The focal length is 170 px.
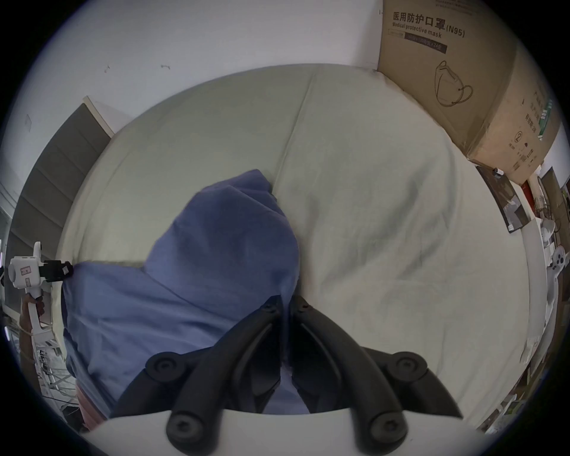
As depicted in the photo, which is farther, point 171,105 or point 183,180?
point 171,105

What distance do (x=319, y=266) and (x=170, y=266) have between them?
161 mm

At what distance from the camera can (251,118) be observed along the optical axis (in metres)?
0.27

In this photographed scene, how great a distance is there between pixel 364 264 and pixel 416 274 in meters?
0.06

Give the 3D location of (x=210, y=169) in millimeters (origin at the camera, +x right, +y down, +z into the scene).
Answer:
(-106, -84, 218)

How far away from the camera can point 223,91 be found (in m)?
0.38

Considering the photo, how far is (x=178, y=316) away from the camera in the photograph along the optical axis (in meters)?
0.14

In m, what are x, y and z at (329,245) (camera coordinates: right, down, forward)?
(0.043, 0.017, 0.157)

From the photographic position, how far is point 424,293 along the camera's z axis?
12.5 cm

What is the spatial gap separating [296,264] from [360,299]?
0.07m

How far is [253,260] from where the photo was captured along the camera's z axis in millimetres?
162

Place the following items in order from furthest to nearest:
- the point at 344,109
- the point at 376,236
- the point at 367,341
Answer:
the point at 344,109, the point at 376,236, the point at 367,341

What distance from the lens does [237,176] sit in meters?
0.20

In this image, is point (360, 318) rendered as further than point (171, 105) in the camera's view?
No

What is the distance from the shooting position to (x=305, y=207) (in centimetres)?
17.6

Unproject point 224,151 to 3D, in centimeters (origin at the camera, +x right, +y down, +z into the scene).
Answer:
(-9.2, -11.8, 23.2)

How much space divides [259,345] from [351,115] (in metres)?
0.34

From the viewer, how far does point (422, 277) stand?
131 mm

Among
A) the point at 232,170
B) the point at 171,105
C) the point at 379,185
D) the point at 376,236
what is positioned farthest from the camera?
the point at 171,105

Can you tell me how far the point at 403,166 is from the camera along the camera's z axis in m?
0.19

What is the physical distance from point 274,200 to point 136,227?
0.728 feet

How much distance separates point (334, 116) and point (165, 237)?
32.2 centimetres

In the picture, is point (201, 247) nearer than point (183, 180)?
Yes
